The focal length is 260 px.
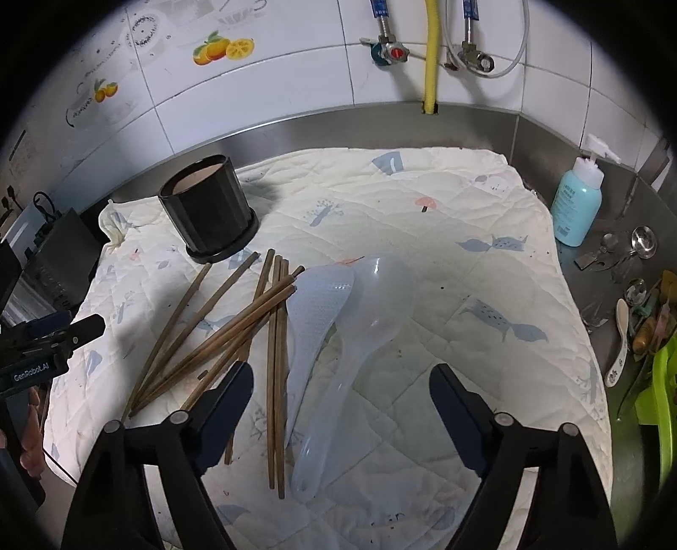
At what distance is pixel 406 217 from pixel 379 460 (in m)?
0.27

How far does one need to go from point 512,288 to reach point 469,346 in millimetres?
86

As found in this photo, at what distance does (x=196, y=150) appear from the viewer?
34.0 centimetres

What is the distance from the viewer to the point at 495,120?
0.32 metres

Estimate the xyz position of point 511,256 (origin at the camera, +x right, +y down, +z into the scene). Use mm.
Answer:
(193, -40, 245)

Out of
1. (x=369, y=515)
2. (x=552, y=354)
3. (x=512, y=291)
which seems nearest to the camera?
(x=369, y=515)

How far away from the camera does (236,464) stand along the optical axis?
16.1cm

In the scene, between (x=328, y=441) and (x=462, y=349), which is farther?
(x=462, y=349)

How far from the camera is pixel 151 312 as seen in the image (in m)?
0.28

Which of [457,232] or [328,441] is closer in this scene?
[328,441]

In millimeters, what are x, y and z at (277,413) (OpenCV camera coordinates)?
(-47, 92, 178)

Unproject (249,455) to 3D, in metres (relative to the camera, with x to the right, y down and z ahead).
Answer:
(-0.072, 0.128, 0.167)

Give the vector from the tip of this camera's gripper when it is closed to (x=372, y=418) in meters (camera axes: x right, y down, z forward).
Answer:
(0.023, 0.057, 0.047)

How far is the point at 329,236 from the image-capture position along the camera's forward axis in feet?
1.01

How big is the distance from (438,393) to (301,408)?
12.6 centimetres

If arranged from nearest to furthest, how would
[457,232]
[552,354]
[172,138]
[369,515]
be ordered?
[369,515] < [552,354] < [457,232] < [172,138]

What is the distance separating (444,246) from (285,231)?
19.8cm

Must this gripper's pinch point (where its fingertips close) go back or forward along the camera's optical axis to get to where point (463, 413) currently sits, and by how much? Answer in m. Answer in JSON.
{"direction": "back", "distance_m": 0.056}

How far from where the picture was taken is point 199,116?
1.032 feet

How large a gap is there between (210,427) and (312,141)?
1.336 ft

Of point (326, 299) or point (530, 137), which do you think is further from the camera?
point (530, 137)

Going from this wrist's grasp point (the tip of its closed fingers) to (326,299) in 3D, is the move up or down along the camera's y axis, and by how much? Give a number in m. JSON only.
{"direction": "up", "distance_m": 0.030}

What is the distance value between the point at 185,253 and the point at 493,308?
1.323 feet

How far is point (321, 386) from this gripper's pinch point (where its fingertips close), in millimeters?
79

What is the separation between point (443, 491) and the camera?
0.13 m

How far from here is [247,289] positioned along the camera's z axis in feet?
0.90

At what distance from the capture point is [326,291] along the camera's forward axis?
23.5 cm
